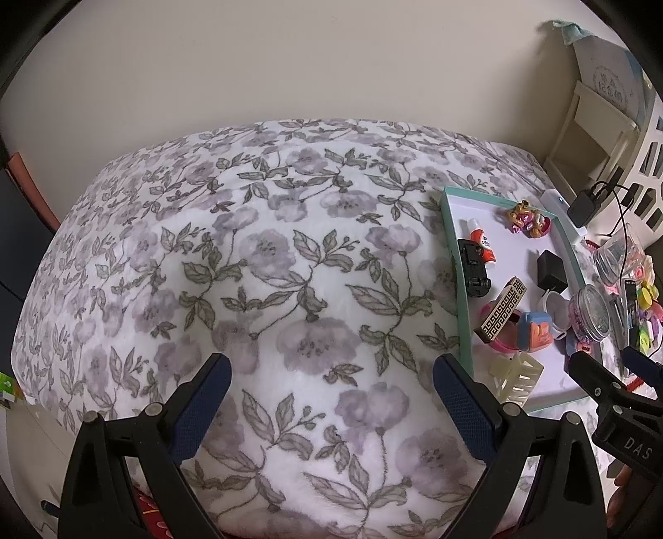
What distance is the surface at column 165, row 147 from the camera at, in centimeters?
Approximately 49.2 cm

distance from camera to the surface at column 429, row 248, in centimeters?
Approximately 29.8 cm

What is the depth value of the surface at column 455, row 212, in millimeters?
Approximately 325 mm

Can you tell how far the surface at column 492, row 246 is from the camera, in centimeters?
Approximately 29.5 cm

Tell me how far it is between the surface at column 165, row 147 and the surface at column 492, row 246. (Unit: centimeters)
Approximately 75.1 cm

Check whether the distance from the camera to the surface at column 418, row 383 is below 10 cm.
No

